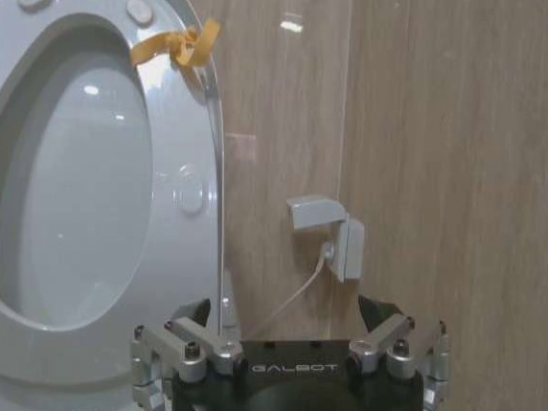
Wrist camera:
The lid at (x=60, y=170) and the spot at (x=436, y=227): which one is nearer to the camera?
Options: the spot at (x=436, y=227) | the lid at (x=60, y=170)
the lid at (x=60, y=170)
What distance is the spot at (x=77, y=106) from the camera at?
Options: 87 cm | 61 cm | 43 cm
43 cm
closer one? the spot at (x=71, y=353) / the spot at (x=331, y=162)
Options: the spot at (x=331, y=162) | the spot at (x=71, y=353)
the spot at (x=71, y=353)
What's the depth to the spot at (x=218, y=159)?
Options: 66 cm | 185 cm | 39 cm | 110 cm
39 cm
